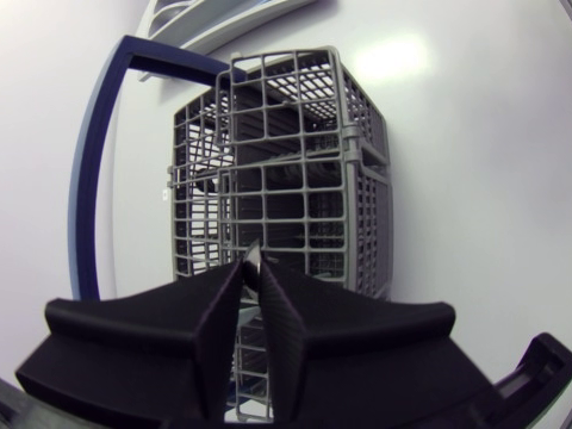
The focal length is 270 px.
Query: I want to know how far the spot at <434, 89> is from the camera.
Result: 0.198m
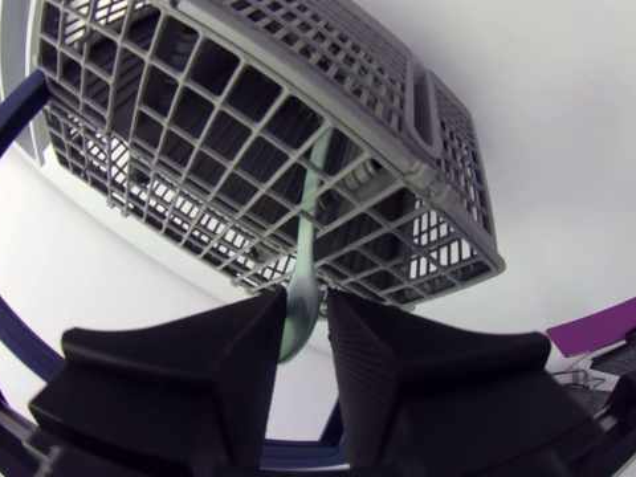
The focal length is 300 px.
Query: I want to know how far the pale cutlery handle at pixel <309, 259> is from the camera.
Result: 0.112m
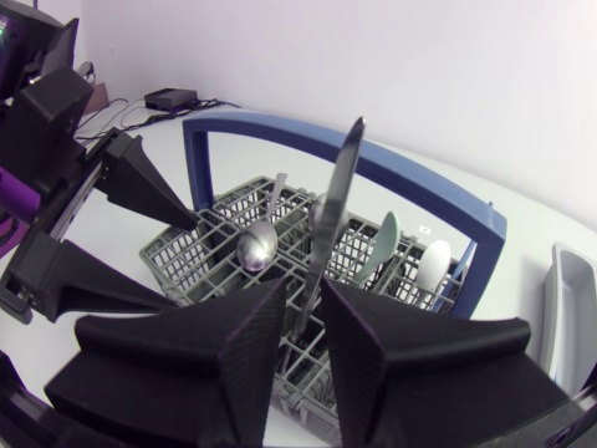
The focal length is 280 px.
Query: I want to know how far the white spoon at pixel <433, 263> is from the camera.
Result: 0.167m
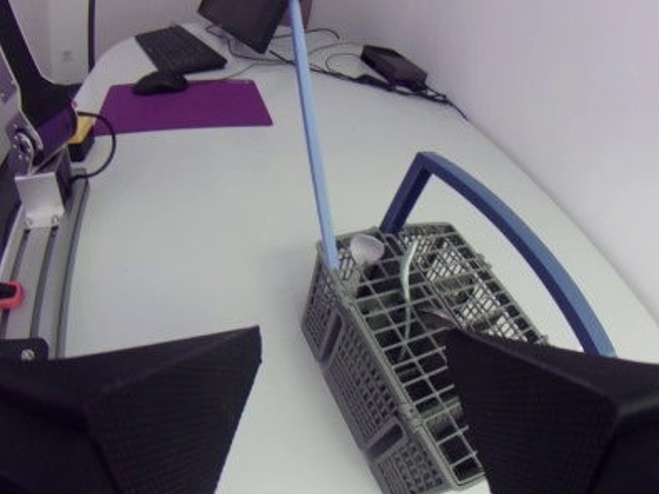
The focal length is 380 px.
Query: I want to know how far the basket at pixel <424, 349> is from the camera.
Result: 0.260m
